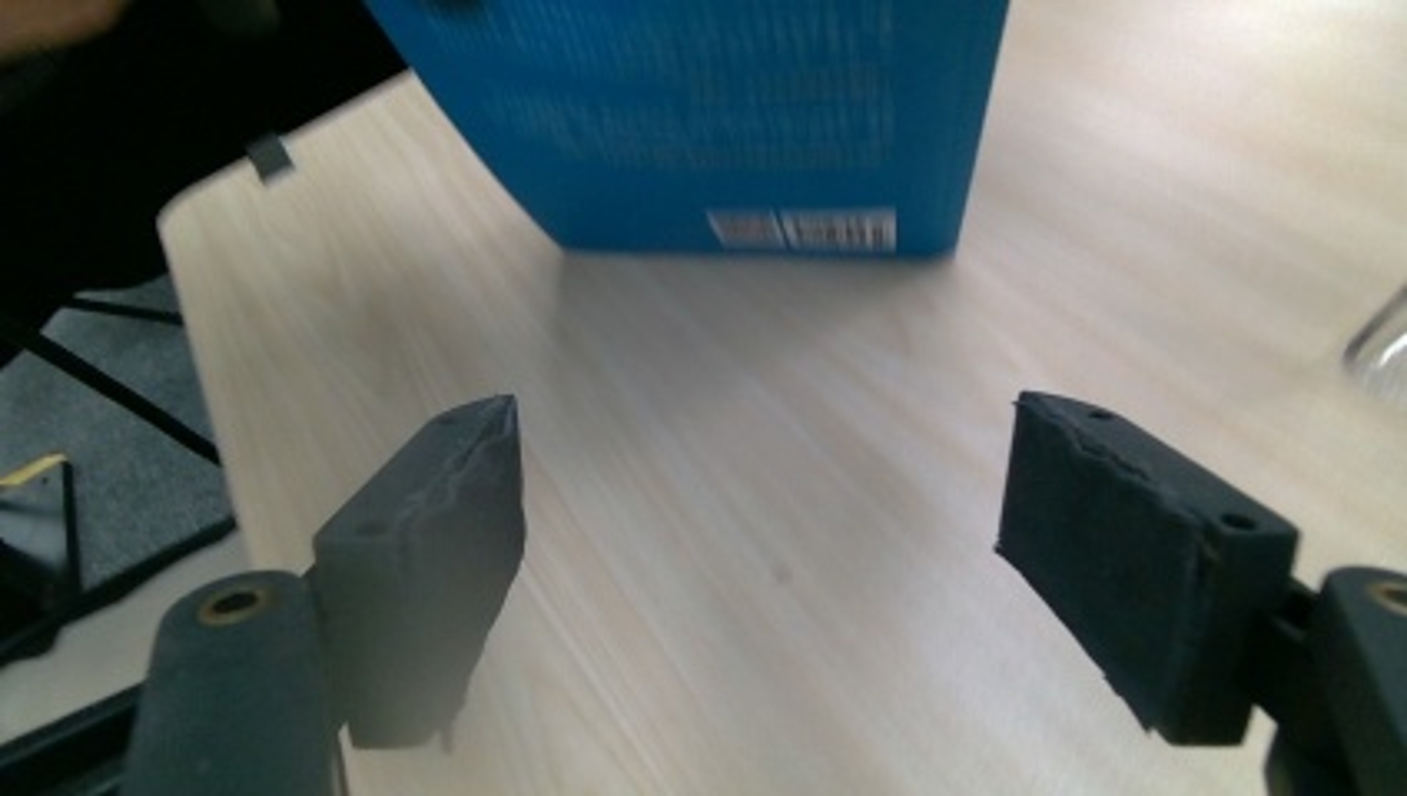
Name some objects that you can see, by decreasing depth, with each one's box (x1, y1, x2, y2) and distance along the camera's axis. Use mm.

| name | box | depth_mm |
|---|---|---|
| blue box | [368, 0, 1005, 255] | 228 |
| clear glass cup | [1344, 285, 1407, 408] | 226 |

